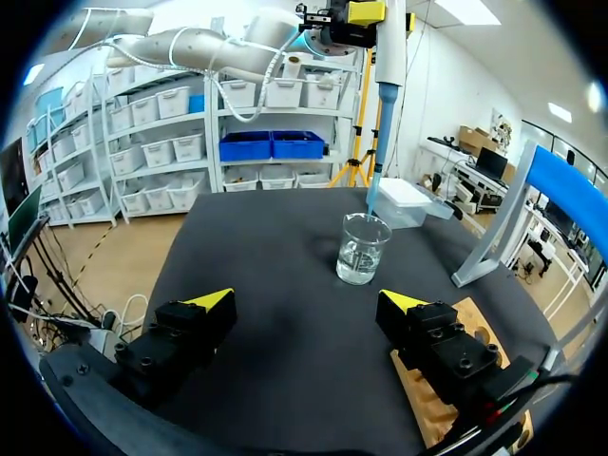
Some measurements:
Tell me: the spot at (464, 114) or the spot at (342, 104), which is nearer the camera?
spot at (342, 104)
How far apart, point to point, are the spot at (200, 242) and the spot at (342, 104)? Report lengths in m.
1.96
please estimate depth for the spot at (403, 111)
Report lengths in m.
2.01
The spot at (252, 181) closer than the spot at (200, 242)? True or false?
false
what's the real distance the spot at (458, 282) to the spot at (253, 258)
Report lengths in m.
0.34
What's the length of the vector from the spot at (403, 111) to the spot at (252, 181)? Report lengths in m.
1.98
